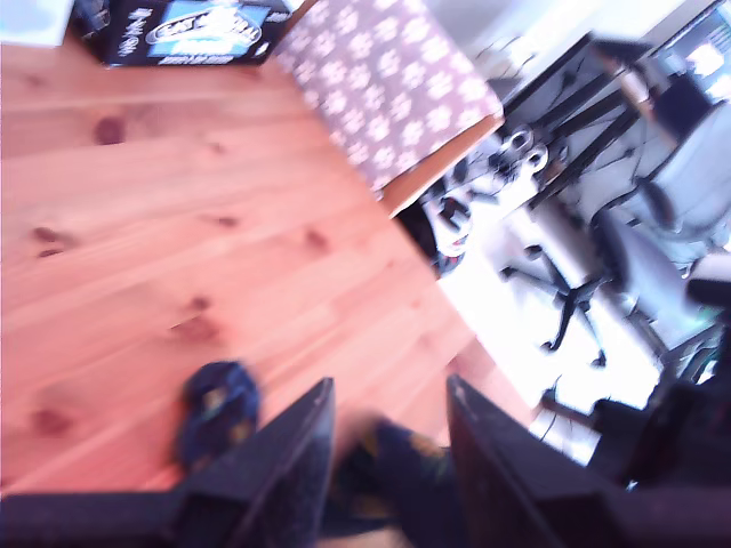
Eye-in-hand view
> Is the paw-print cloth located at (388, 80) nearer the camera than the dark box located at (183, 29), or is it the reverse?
the dark box
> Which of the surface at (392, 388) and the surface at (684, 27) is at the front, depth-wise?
the surface at (392, 388)
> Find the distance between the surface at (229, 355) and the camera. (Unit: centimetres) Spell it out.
forty-five centimetres
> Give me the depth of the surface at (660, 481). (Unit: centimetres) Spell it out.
twenty centimetres
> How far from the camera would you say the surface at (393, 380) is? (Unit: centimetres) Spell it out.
fifty-six centimetres
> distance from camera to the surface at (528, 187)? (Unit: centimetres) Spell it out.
two hundred five centimetres
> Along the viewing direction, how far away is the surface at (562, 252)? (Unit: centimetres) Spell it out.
two hundred eighty-nine centimetres
